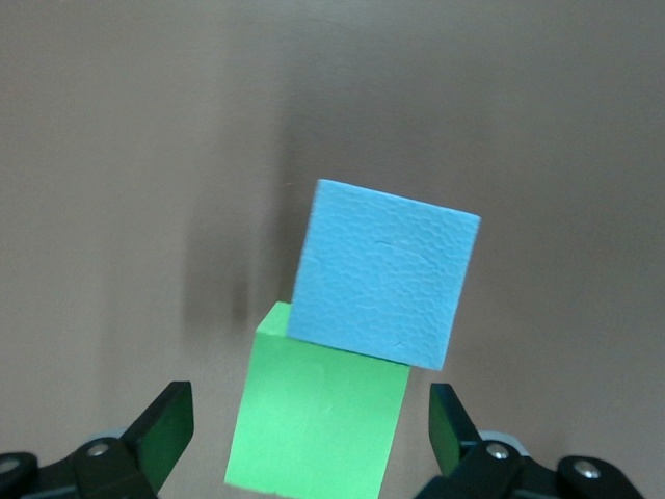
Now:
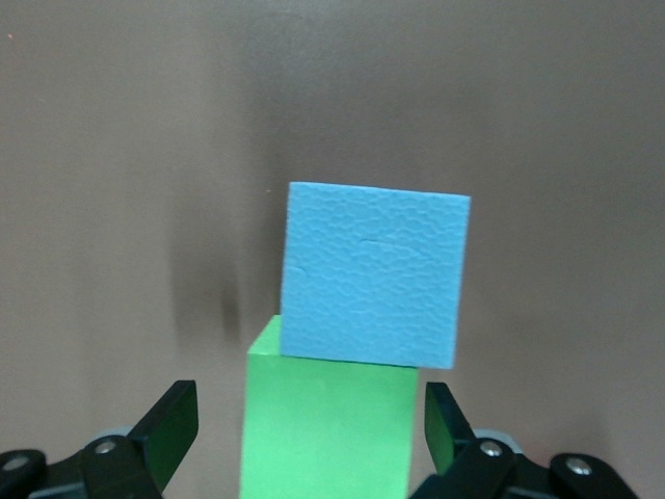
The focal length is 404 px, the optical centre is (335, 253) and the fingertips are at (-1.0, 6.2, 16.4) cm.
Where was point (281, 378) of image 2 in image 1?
[284, 359]
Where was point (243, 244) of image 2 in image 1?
[258, 231]
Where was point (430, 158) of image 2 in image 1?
[444, 175]
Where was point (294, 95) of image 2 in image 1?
[326, 97]
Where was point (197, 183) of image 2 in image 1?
[224, 173]
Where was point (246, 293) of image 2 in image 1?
[257, 281]
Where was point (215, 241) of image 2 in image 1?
[233, 226]
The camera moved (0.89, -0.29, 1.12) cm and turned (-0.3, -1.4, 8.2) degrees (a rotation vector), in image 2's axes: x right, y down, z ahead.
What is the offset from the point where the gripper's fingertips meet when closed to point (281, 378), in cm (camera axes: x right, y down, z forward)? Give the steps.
In image 1: (284, 359)
Lens distortion: small
With the camera's turn undone = (284, 359) rotated by (0.3, 1.4, -8.2) degrees = (309, 362)
Parallax in x = 309 - 281 = 28 px
Pixels from centre = 309 - 335 = -26 px
Depth = (focal length × move right - pixels from centre × move ahead) / parallax = (404 × 0.89 - (-26) × 1.12) / 28 = (359.56 - (-29.12)) / 28 = 388.68 / 28 = 13.9 cm
Right of the camera = (x - centre x) × depth / focal length = (281 - 335) × 13.9 / 404 = -1.9 cm
Down from the camera = (y - centre y) × depth / focal length = (378 - 253) × 13.9 / 404 = 4.3 cm
Offset = (right, down, depth) - fingertips = (-1.9, 4.3, 13.9) - (-1.0, 6.2, 16.4) = (-0.9, -1.9, -2.5) cm
Between the fingers? no
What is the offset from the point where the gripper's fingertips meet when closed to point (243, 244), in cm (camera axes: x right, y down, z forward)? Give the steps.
In image 1: (258, 231)
Lens distortion: small
With the camera's turn undone = (258, 231) rotated by (0.3, 1.4, -8.2) degrees = (266, 239)
Parallax in x = 266 - 243 = 23 px
Pixels from centre = 266 - 335 = -69 px
Depth = (focal length × move right - pixels from centre × move ahead) / parallax = (404 × 0.89 - (-69) × 1.12) / 23 = (359.56 - (-77.28)) / 23 = 436.84 / 23 = 19.0 cm
Right of the camera = (x - centre x) × depth / focal length = (243 - 335) × 19.0 / 404 = -4.3 cm
Down from the camera = (y - centre y) × depth / focal length = (244 - 253) × 19.0 / 404 = -0.4 cm
Offset = (right, down, depth) - fingertips = (-4.3, -0.4, 19.0) - (-1.0, 6.2, 16.4) = (-3.3, -6.6, 2.6) cm
Between the fingers? no
